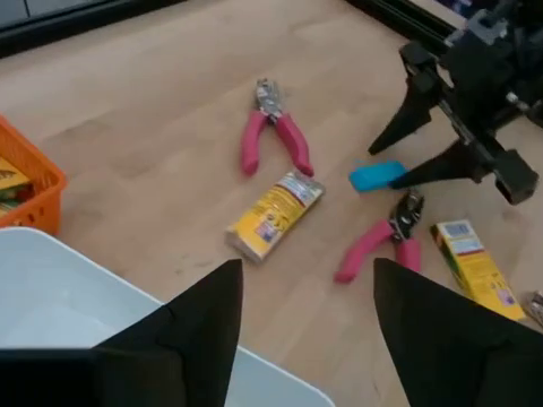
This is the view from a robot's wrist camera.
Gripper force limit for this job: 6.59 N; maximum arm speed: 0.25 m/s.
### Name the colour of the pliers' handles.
Pink

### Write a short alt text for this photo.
Robot grippers over a wooden table with pliers, yellow boxes, a blue block and parts of two containers.

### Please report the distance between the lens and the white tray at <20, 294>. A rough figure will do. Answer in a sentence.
The distance between the camera and the white tray at <20, 294> comes out to 22cm.

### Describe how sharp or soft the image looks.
The image is somewhat soft and low in resolution, though the main objects are still easy to make out.

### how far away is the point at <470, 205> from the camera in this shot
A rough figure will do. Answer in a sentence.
From the viewpoint of this photo, the point at <470, 205> is 37cm away.

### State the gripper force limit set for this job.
The gripper force limit is 6.59 N.

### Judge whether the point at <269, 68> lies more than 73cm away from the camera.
No.

